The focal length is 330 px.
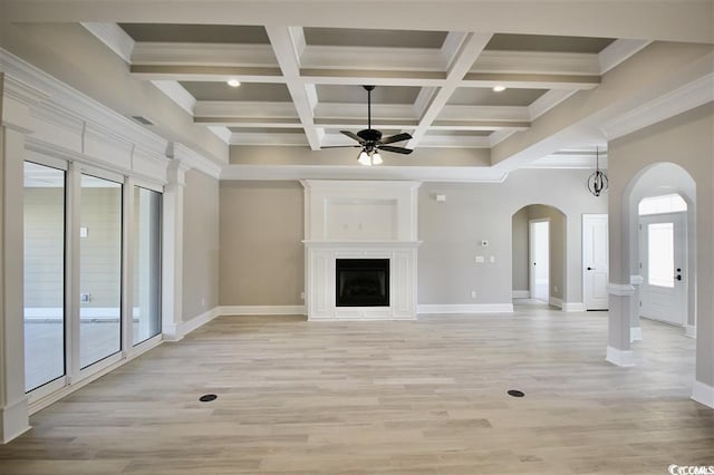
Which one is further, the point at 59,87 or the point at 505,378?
the point at 505,378

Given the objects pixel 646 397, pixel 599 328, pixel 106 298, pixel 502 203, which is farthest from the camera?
pixel 502 203

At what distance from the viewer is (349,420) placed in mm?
2652

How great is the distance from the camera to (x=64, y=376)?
3137 mm

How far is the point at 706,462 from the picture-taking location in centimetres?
216

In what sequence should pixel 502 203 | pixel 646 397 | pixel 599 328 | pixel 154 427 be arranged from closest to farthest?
pixel 154 427 → pixel 646 397 → pixel 599 328 → pixel 502 203

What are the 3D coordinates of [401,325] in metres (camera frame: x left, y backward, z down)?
(-0.77, -5.82, 1.52)

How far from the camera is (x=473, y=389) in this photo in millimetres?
3213

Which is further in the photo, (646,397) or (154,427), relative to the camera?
(646,397)

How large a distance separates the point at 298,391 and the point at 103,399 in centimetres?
174

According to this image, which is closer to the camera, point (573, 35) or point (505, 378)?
point (573, 35)

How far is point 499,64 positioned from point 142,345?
5227mm

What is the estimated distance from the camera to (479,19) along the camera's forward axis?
201cm

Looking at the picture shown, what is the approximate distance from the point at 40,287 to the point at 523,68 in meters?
4.93

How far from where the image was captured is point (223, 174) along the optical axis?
20.7 ft

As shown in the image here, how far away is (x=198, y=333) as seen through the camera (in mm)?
5152

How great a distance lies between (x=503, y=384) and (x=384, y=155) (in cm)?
393

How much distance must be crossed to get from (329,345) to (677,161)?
4321mm

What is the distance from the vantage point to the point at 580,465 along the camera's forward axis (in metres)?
2.13

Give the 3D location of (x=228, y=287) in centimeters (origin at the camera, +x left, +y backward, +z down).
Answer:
(249, -646, 96)

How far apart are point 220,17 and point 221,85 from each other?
2.02 m

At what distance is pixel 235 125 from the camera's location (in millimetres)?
4492

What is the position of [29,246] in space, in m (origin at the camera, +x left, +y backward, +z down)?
(2.87, -2.93, 0.08)
